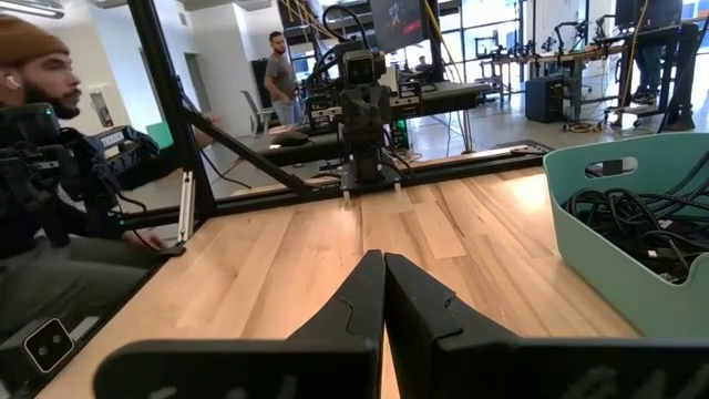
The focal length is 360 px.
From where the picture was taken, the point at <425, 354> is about 0.07 m away.
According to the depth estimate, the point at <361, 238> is 0.57 m from the camera.
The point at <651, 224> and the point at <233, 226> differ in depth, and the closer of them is the point at <651, 224>.
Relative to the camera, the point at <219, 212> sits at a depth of 0.78 m.
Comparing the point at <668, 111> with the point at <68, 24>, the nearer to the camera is the point at <668, 111>.
